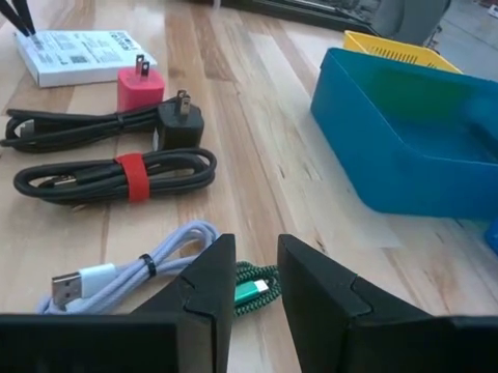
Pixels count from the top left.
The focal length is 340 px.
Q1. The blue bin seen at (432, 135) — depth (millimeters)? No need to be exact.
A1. About 422 millimeters

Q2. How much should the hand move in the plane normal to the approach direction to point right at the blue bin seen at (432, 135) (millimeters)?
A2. 248 millimeters right / 29 millimeters down

